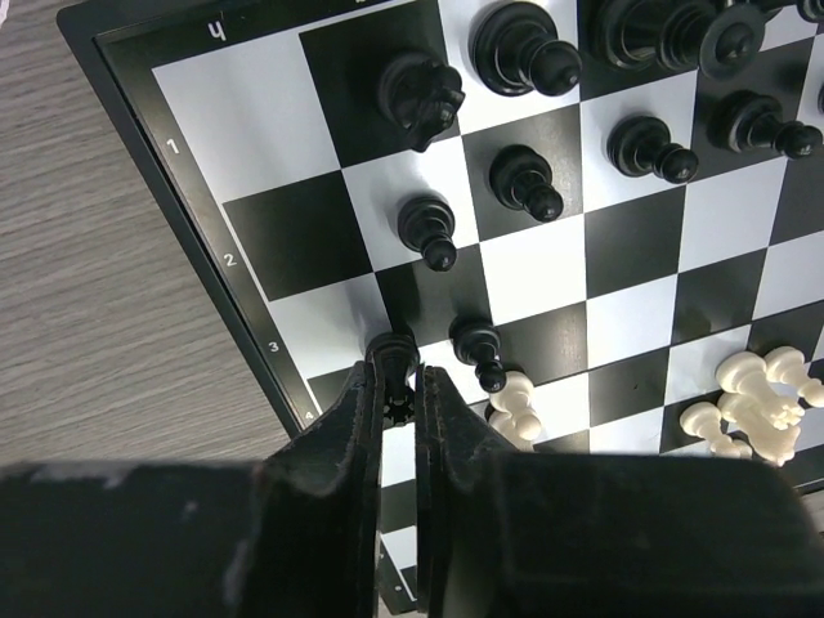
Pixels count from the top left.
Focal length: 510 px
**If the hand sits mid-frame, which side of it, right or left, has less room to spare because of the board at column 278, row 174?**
Left

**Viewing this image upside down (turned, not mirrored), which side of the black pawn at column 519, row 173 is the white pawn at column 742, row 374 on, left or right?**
Left

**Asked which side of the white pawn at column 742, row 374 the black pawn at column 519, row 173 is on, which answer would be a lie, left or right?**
Right

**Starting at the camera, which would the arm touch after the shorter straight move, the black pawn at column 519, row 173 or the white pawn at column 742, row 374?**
The black pawn

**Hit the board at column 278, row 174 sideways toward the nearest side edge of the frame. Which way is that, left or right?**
Left

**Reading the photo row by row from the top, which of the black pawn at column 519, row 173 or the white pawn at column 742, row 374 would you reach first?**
The black pawn

